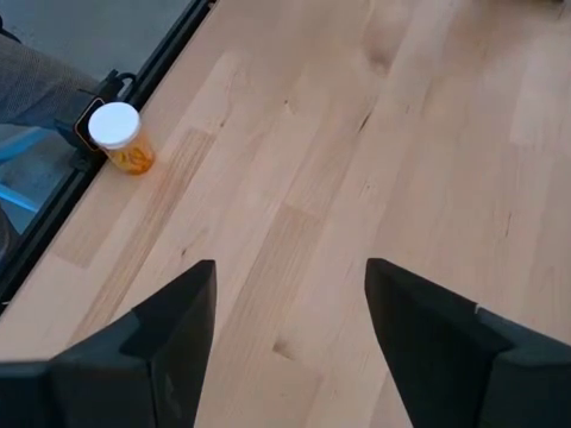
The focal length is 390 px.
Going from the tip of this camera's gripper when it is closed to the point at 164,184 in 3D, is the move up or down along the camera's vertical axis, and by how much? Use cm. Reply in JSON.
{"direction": "up", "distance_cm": 4.7}

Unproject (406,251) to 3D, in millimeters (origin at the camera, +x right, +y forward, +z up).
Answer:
(113, 369, -35)

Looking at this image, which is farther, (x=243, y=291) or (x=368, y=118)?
(x=368, y=118)

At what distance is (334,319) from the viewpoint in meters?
0.343

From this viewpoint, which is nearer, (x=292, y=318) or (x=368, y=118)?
(x=292, y=318)

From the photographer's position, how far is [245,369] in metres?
0.326

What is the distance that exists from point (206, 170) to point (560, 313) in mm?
354

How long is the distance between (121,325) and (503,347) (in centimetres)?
6.3

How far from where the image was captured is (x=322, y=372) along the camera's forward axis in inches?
12.85

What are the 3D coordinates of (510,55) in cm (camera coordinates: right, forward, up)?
(26.5, 46.3, 18.7)

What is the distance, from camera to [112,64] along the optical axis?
1416 mm

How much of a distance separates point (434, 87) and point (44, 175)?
120.3 centimetres

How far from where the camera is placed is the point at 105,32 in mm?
1483

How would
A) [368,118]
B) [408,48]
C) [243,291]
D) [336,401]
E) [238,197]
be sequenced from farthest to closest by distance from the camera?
[408,48] → [368,118] → [238,197] → [243,291] → [336,401]

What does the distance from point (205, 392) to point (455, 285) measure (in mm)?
240

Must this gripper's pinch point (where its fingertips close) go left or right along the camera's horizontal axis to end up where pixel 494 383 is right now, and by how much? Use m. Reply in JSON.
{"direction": "right", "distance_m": 0.030}

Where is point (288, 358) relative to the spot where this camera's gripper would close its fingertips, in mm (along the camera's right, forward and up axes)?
(-2, 220, -106)

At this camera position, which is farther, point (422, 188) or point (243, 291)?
point (422, 188)

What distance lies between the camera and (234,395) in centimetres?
31.7

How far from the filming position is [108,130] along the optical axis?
1.089 feet

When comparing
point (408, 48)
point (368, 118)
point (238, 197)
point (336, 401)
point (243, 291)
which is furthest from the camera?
point (408, 48)

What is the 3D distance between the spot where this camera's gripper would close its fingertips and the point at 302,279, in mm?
250

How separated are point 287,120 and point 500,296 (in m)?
0.268

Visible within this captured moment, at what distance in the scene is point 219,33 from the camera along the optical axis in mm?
470

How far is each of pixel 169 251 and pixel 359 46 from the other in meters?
0.327

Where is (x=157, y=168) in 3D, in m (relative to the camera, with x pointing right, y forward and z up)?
(-0.136, 0.396, 0.048)

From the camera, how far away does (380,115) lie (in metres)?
0.427
